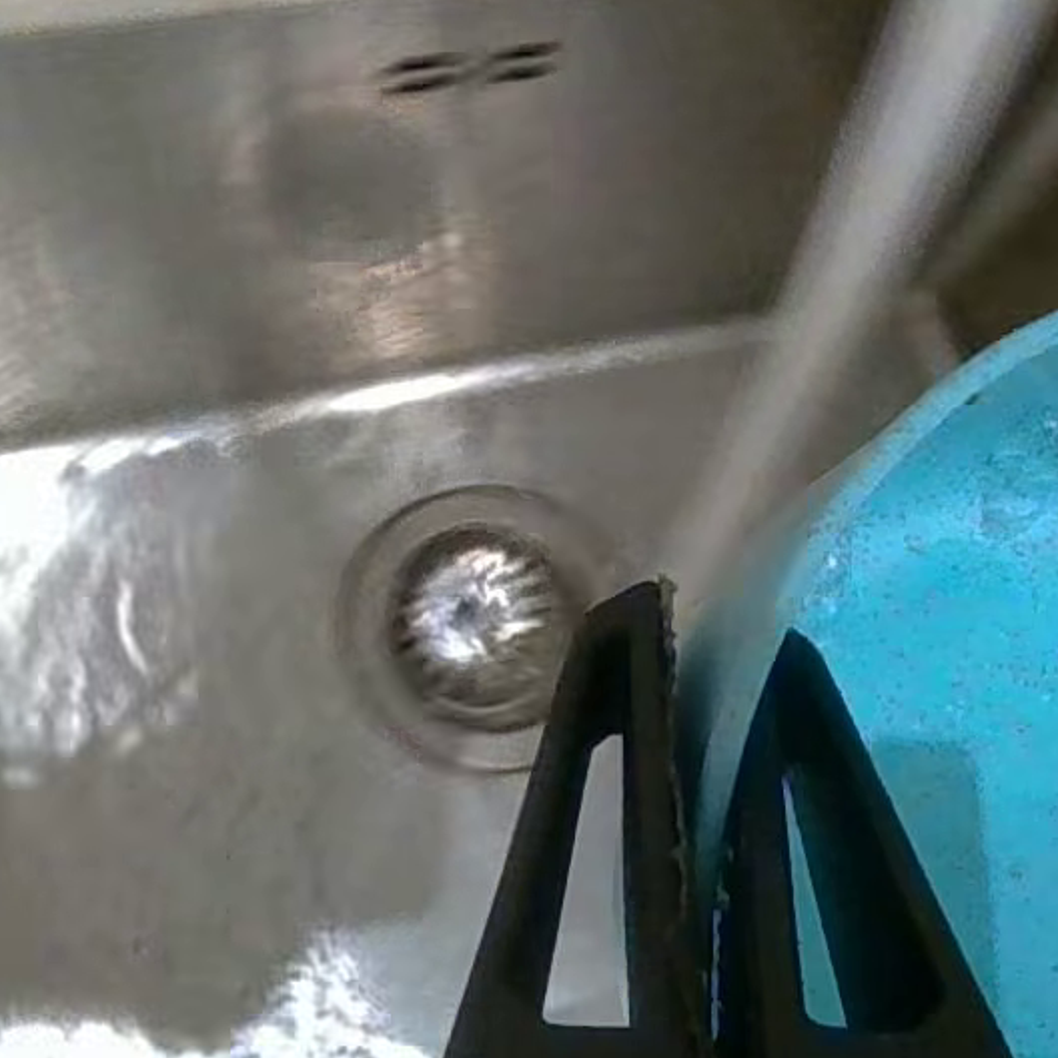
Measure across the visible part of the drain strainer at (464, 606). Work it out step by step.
Physical size: about 11.2 cm
Opposite edges: (403, 739), (519, 490)
Apparent size = sqrt((519 - 403)^2 + (739 - 490)^2) = 275 px
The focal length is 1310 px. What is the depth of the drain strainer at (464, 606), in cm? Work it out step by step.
Depth = focal length * physical size / apparent size = 1310 * 11.2 / 275 = 53.4 cm
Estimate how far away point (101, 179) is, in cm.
38.7
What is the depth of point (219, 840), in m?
0.479
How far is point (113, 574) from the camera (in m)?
0.497
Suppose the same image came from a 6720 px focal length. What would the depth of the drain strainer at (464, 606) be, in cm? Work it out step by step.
Depth = focal length * physical size / apparent size = 6720 * 11.2 / 275 = 273.7 cm
